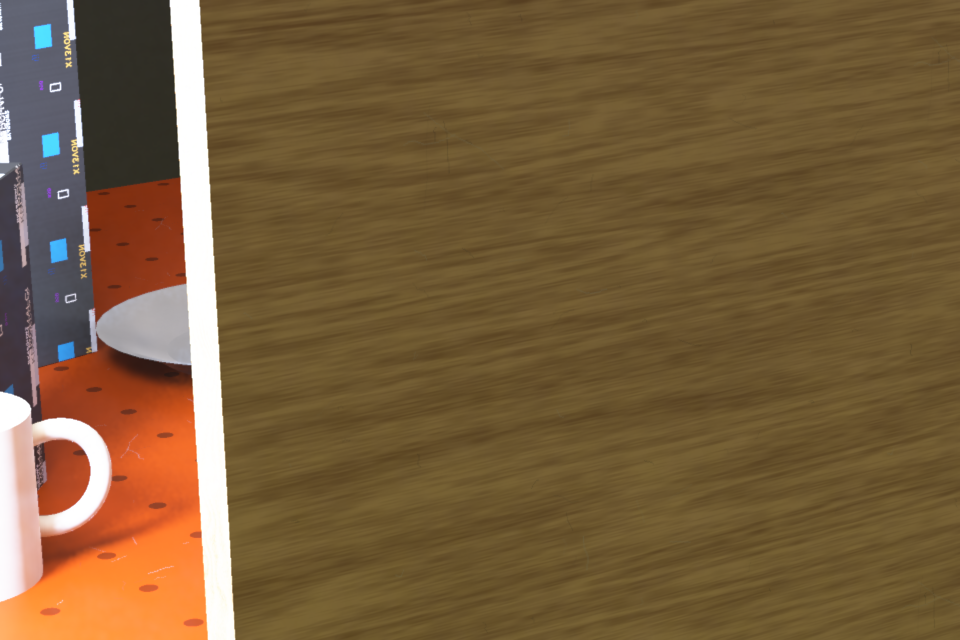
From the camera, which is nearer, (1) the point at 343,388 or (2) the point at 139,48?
(1) the point at 343,388

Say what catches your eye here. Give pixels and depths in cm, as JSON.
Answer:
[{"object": "mug", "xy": [22, 491], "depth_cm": 119.5}]

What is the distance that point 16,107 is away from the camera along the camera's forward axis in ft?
4.882

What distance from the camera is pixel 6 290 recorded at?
1.278 m

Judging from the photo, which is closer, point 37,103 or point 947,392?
point 947,392

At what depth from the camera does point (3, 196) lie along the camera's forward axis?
1271 mm

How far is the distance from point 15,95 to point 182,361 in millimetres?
182

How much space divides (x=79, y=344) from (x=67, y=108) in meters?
0.142

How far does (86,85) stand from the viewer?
4.334m

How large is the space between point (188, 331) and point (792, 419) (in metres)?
0.738

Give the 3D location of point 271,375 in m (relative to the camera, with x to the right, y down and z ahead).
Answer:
(-0.063, 0.017, 0.792)

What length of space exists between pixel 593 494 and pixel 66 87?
0.726m

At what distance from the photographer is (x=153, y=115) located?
174.75 inches

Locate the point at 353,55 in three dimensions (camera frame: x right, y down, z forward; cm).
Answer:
(-3.8, -7.9, 78.1)

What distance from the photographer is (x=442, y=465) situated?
0.832 metres

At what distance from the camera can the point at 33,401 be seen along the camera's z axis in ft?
4.339

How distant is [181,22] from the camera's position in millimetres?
763

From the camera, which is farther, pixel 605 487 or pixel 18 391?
pixel 18 391
